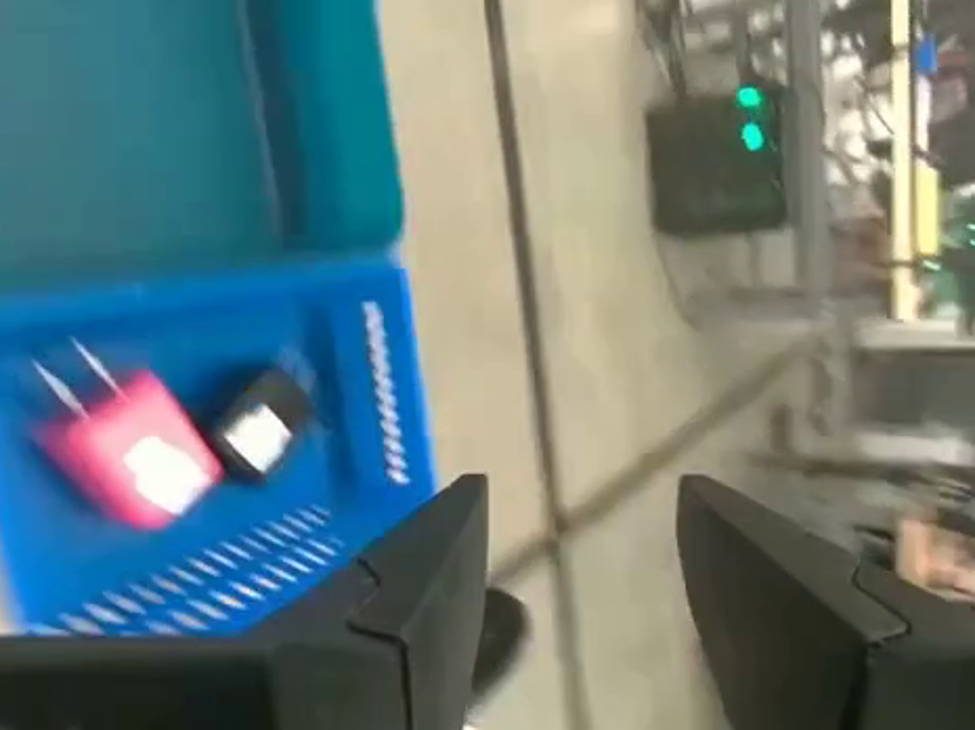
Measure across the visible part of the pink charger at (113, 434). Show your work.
Actual size ≈ 3.8 cm
Edge pixels: (68, 474), (167, 389)
Size in the image = √((167 − 68)² + (474 − 389)²) = 130 px
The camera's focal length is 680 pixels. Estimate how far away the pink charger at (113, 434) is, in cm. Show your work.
Distance = focal length × actual size ÷ size in the image = 680 × 3.8 ÷ 130 = 19.9 cm
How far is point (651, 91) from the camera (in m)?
2.522
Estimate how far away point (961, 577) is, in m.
2.893
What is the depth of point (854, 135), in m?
2.462
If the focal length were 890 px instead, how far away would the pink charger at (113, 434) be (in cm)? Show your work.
Distance = focal length × actual size ÷ size in the image = 890 × 3.8 ÷ 130 = 26.0 cm
